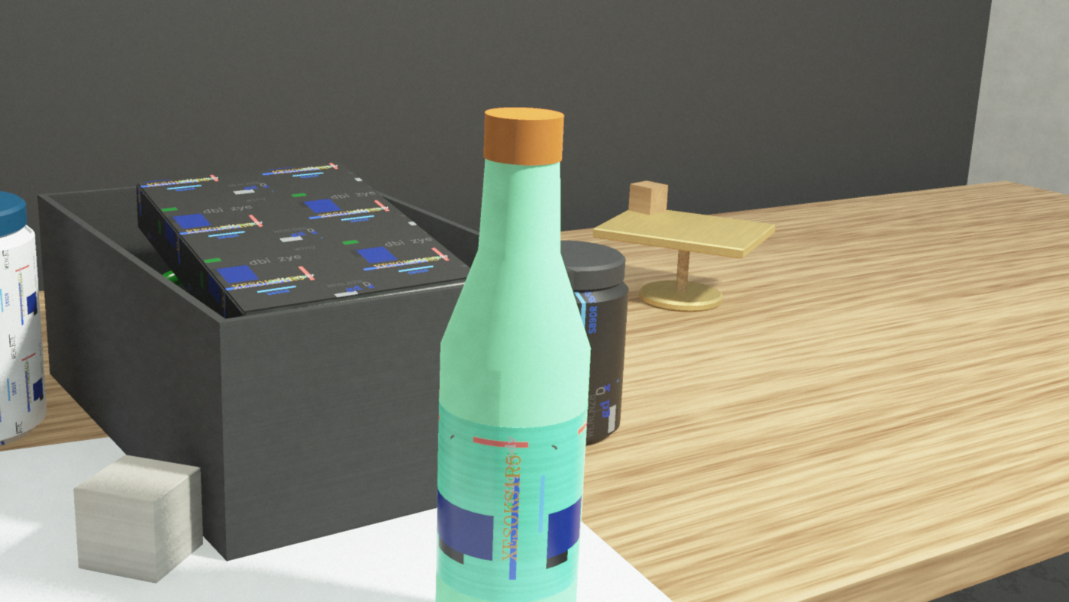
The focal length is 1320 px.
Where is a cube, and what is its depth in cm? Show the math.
Location: (138, 518)
Endpoints: (76, 521), (202, 517)
Apparent size = √((202 - 76)² + (521 - 517)²) = 126 px
Real size ≈ 5.8 cm
Distance = focal length × real size / apparent size = 1320 × 5.8 / 126 = 60.8 cm
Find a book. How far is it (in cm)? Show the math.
Location: (289, 240)
Endpoints: (158, 252), (418, 226)
Apparent size = √((418 - 158)² + (252 - 226)²) = 261 px
Real size ≈ 15.0 cm
Distance = focal length × real size / apparent size = 1320 × 15.0 / 261 = 75.9 cm
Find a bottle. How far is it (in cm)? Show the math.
Location: (513, 386)
Endpoints: (441, 353), (590, 357)
Apparent size = √((590 - 441)² + (357 - 353)²) = 149 px
Real size ≈ 5.8 cm
Distance = focal length × real size / apparent size = 1320 × 5.8 / 149 = 51.4 cm
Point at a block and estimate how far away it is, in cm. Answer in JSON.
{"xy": [648, 197], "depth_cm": 110.5}
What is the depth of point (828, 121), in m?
1.562
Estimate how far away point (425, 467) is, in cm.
68.8
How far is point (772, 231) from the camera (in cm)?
108.8
